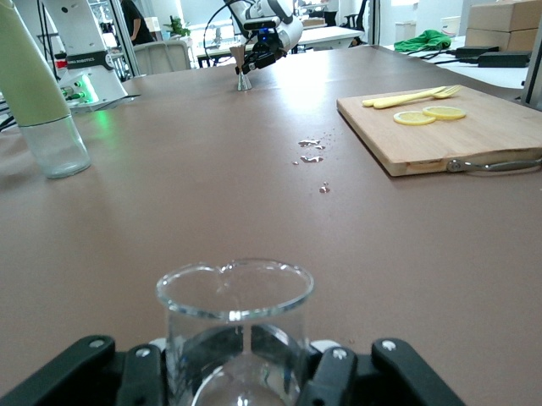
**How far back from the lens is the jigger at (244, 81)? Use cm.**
92.3

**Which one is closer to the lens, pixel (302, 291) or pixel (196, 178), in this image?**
pixel (302, 291)

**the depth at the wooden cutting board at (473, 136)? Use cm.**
39.3

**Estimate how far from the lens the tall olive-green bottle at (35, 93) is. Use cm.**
44.3

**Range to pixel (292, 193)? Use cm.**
36.2

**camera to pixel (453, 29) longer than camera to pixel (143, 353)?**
yes

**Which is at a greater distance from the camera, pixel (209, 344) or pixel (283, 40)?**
pixel (283, 40)

